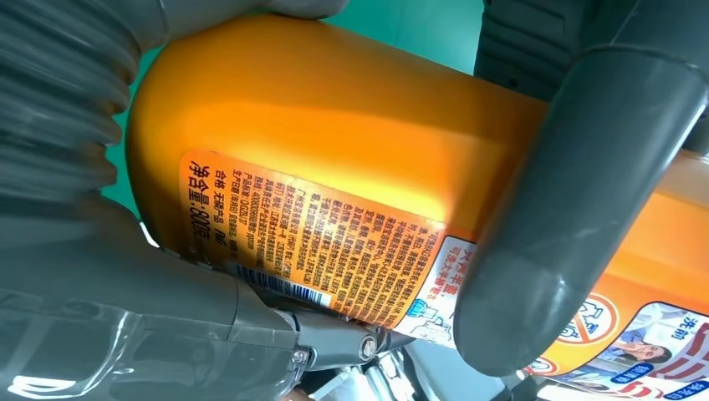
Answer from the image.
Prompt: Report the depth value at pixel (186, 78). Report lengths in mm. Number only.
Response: 82

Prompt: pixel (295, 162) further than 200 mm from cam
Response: no

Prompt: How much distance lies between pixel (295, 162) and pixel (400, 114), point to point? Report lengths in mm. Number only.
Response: 25

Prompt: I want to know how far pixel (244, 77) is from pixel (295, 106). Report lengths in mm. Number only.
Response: 13

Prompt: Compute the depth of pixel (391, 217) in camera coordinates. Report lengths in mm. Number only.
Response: 83

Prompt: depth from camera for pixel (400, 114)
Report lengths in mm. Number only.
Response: 81

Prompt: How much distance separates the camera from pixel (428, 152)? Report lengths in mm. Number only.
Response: 80

